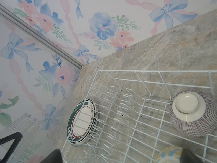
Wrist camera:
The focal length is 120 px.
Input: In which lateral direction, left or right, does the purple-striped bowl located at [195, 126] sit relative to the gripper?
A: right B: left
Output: A
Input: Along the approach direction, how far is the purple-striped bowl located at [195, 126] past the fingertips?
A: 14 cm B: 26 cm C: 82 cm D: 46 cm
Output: A
